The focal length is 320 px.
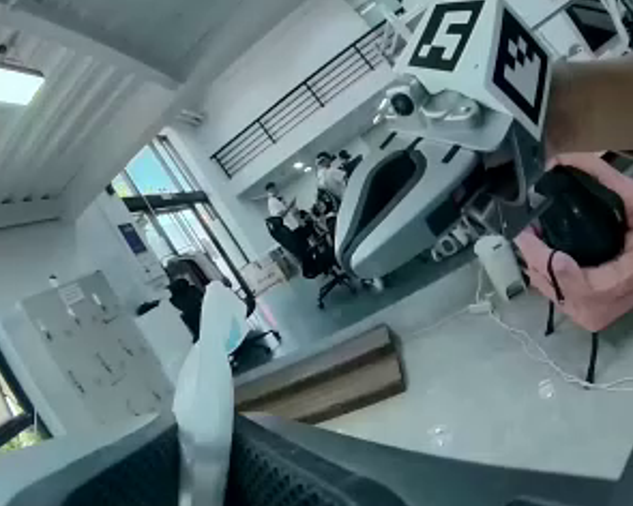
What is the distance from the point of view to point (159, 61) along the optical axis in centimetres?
216.4

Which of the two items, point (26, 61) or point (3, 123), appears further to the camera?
point (3, 123)

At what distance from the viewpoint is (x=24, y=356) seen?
1763 millimetres

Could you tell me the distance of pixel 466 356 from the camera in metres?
2.250

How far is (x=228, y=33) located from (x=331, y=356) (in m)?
2.831

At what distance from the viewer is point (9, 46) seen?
107.3 centimetres

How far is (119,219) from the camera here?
3907 millimetres

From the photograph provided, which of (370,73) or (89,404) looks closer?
(89,404)

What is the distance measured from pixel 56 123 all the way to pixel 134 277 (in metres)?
2.241

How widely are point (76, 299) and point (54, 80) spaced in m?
1.758

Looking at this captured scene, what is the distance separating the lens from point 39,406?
1872 mm

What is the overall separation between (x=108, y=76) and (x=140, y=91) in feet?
1.563

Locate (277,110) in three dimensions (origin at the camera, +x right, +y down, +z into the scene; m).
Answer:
(-0.904, -3.984, 8.738)

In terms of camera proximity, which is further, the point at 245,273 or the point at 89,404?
the point at 245,273

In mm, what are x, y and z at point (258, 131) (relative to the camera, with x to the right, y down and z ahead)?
(-1499, -3461, 8893)

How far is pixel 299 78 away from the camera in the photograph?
8.484 metres

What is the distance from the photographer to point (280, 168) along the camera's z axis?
9363 mm

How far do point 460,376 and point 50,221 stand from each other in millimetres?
4015

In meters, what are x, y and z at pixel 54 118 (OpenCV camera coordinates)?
(-1.936, -1.100, 1.844)

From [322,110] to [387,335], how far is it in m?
7.546

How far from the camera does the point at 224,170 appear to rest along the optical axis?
923.7 centimetres

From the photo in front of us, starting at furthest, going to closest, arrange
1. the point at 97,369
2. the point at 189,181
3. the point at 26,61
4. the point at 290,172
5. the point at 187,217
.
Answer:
the point at 290,172 → the point at 189,181 → the point at 187,217 → the point at 97,369 → the point at 26,61

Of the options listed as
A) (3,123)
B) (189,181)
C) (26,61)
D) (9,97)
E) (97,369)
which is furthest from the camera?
(189,181)
